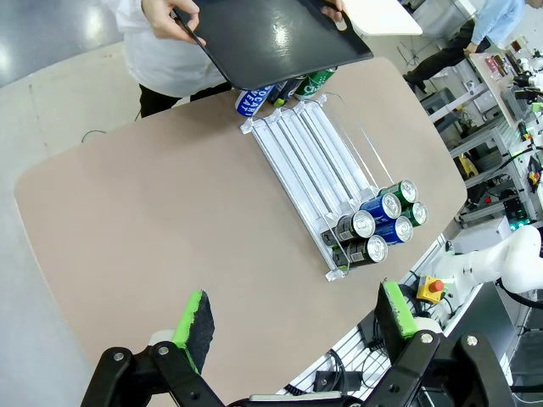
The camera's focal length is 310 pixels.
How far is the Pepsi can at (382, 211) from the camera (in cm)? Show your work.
Actual span ≈ 5.3 cm
Edges: (376, 196), (387, 221)
Span in pixels = √((387 − 376)² + (221 − 196)²) = 27 px
Distance from the camera = focal length × actual span ÷ span in pixels = 310 × 5.3 ÷ 27 = 60.9 cm
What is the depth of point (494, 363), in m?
0.07
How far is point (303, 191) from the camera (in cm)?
65.6
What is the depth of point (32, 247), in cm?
41.7
